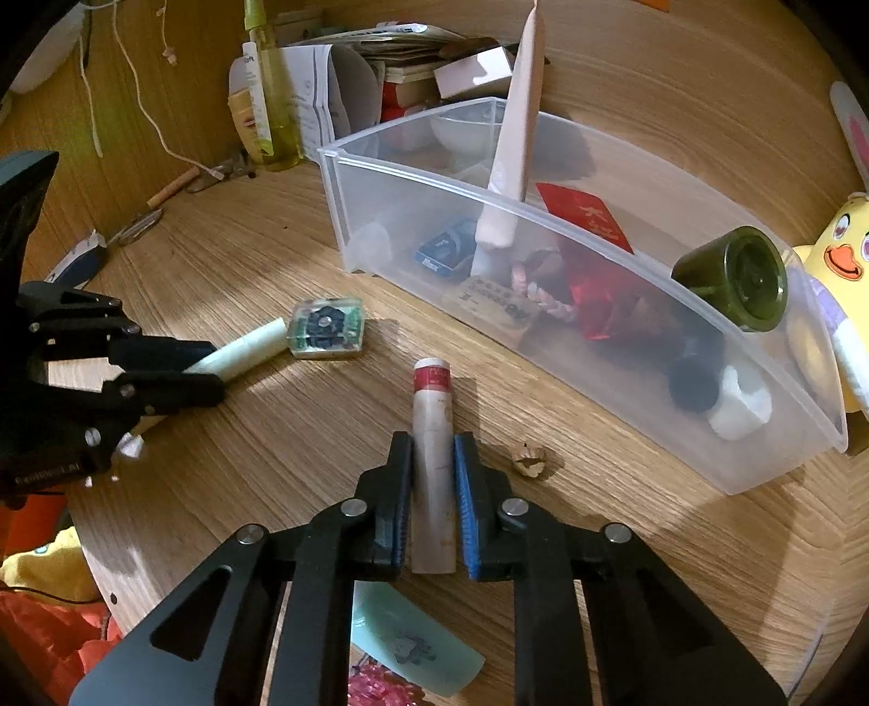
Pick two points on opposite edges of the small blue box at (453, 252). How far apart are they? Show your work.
True span ≈ 1.6 cm
Edges: (440, 234), (463, 266)
Apparent span = √((463 − 440)² + (266 − 234)²) = 39 px
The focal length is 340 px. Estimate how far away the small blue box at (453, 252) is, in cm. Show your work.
Distance = focal length × true span ÷ apparent span = 340 × 1.6 ÷ 39 = 13.9 cm
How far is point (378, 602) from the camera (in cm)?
8.6
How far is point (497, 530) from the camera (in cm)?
7.4
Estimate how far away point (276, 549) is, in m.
0.07
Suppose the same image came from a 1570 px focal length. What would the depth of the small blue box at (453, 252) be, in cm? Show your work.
Distance = focal length × true span ÷ apparent span = 1570 × 1.6 ÷ 39 = 64.4 cm
